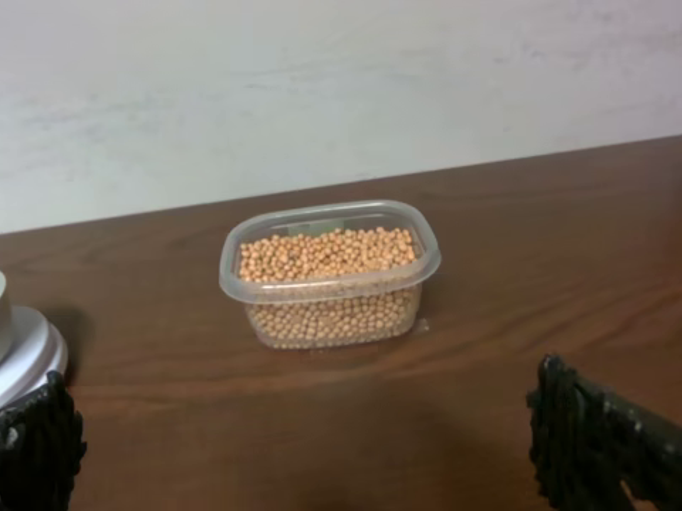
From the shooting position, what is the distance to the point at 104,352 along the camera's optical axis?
1.214 feet

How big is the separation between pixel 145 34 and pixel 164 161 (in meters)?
0.149

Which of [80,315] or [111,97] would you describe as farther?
[111,97]

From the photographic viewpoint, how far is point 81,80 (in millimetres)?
507

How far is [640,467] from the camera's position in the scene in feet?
0.237

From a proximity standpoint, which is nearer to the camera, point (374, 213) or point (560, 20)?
point (374, 213)

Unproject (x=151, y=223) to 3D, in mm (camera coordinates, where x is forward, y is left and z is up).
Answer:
(574, 246, 41)

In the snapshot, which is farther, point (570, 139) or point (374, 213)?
point (570, 139)

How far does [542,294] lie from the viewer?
15.43 inches

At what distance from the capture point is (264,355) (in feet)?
1.158

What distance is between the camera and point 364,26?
533mm

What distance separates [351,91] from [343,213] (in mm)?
238

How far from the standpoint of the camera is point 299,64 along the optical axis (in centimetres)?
54.2

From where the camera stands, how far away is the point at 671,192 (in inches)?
20.64

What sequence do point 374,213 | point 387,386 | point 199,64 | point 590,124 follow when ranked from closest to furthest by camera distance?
point 387,386 → point 374,213 → point 199,64 → point 590,124

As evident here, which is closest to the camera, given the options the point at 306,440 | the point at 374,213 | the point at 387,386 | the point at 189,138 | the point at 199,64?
the point at 306,440

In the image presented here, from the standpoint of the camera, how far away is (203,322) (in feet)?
1.290

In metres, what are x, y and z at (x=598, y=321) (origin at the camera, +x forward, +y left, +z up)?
(0.361, -0.189, -0.049)

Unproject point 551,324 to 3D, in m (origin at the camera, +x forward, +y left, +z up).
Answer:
(0.361, -0.156, -0.052)

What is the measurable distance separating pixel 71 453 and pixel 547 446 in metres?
0.095

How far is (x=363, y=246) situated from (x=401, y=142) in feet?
0.913

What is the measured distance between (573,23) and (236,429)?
1.934 ft

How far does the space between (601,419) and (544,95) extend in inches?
24.37
